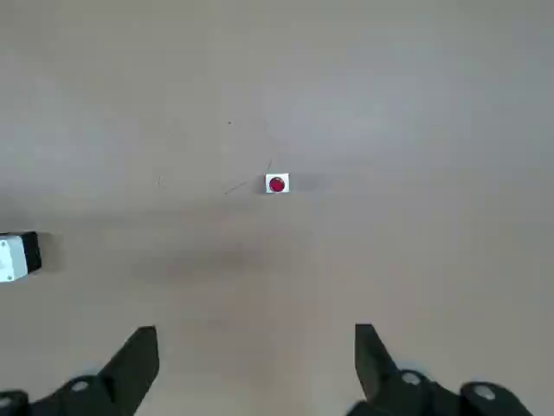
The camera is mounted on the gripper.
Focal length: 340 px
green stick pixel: green stick not visible
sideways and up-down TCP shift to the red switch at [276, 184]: right: 0.5 centimeters and up: 5.1 centimeters
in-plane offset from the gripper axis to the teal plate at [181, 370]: teal plate not visible
